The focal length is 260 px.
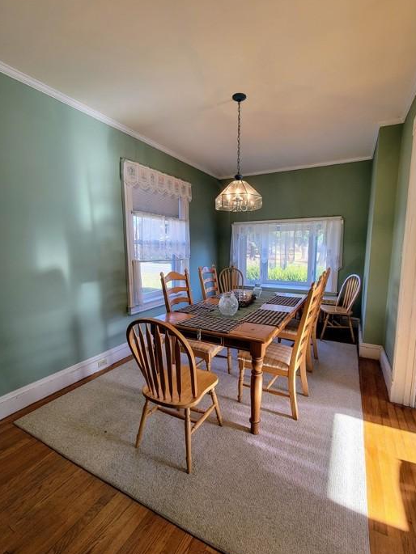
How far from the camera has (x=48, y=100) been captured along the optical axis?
7.22 ft

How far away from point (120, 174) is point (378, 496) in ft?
11.0

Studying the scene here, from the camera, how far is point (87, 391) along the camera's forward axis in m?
2.34

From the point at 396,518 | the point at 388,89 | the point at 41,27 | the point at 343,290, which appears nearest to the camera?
the point at 396,518

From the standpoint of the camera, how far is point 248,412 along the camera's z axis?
1.99 meters

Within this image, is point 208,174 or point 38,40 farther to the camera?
point 208,174

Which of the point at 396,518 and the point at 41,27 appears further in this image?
the point at 41,27

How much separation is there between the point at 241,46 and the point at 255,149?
181 cm

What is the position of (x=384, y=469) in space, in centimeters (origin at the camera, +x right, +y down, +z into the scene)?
(104, 113, 145)

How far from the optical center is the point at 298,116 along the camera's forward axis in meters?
2.53

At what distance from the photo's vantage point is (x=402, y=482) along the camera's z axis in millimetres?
1366

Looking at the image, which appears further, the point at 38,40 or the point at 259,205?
the point at 259,205

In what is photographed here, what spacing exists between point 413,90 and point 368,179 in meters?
1.73

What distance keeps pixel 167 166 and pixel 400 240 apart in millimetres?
2871

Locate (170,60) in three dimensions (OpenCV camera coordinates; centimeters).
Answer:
(-26, -150, 179)

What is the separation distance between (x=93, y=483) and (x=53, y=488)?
0.21 m

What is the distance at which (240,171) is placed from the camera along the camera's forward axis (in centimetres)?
437

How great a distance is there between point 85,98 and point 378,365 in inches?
153

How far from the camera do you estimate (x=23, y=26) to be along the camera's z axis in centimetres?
156

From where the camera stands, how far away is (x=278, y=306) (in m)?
2.43

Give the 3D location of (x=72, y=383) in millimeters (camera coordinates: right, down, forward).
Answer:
(-1283, 1015, 2465)

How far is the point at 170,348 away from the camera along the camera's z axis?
1315 mm

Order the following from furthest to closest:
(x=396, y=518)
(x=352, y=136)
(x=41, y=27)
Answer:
1. (x=352, y=136)
2. (x=41, y=27)
3. (x=396, y=518)
